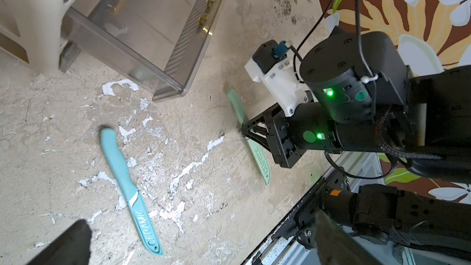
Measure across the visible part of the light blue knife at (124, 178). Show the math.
Actual size ~ 16.5 cm
Edges: (103, 127), (155, 254)
Size in pixels = sqrt((155 - 103)**2 + (254 - 127)**2) = 137 px
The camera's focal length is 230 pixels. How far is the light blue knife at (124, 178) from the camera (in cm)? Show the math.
Distance from the camera = focal length * actual size / size in pixels = 230 * 16.5 / 137 = 27.7 cm
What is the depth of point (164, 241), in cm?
30.8
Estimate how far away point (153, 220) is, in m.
0.30
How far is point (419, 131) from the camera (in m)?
0.20
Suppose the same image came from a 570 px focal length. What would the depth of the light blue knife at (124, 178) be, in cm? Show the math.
Distance from the camera = focal length * actual size / size in pixels = 570 * 16.5 / 137 = 68.6 cm
